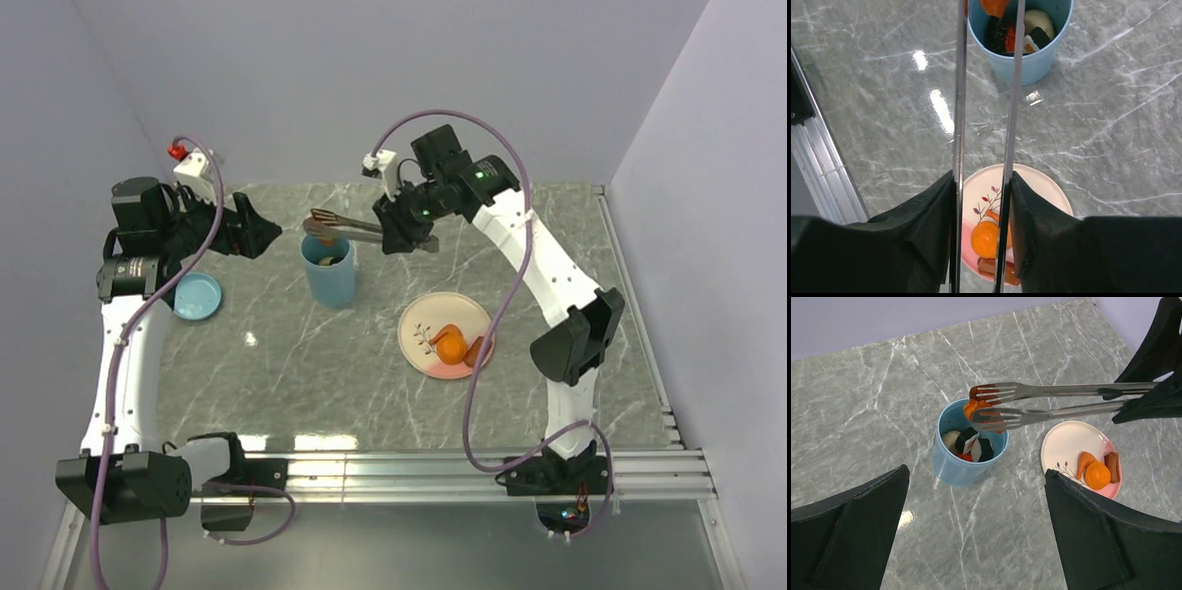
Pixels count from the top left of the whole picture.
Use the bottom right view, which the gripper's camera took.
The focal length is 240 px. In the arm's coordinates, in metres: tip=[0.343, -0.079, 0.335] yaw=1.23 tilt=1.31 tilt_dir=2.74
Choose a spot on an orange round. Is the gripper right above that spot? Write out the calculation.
Orange round: at (1097, 475)
Going straight down, the gripper lands at: (940, 523)
Error right in the picture ≈ 0.321 m
Error up in the picture ≈ 0.107 m
Picture right, in the arm's axes = (cos(yaw), sin(yaw)) = (cos(1.23), sin(1.23)) = (0.334, 0.942)
Picture up, in the arm's axes = (-sin(yaw), cos(yaw)) = (-0.942, 0.334)
Move = error right · picture right + error up · picture up = 0.321 · (0.334, 0.942) + 0.107 · (-0.942, 0.334) = (0.006, 0.338) m
Target = tip + move = (0.343, -0.079) + (0.006, 0.338) = (0.349, 0.259) m
Distance to move = √(0.006² + 0.338²) = 0.338 m
Lined up (within 0.02 m)? 0.338 ≥ 0.02, so no
